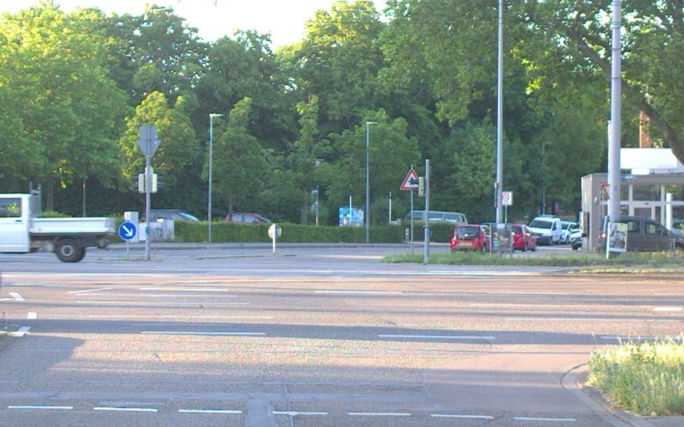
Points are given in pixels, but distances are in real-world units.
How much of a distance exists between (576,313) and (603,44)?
1651 inches

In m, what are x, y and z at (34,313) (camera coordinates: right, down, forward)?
(-4.40, 1.42, 28.15)

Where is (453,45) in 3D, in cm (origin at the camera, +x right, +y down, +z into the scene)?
(388, -583, 6893)

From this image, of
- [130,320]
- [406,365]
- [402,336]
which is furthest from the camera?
[130,320]

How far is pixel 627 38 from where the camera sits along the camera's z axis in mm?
71312

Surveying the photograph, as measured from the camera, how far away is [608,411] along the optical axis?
1709 cm

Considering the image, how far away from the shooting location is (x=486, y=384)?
1913 centimetres

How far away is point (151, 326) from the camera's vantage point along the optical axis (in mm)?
26031

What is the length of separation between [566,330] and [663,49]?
124 feet

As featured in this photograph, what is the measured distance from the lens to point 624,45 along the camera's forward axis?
71.9m

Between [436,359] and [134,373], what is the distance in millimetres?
4334

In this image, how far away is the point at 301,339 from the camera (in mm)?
24424

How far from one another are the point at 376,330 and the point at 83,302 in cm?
635

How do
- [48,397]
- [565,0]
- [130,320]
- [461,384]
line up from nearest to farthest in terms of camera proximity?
[48,397], [461,384], [130,320], [565,0]

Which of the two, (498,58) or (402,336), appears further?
(498,58)

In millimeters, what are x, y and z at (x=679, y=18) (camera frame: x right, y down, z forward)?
(12537, -7184, 73734)

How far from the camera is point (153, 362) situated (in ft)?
67.6

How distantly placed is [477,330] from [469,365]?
5.36 meters

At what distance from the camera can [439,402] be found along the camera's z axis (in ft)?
56.2

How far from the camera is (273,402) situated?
16.6m

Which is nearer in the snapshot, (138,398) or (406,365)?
(138,398)

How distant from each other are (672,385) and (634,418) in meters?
0.85

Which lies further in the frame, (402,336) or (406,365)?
(402,336)
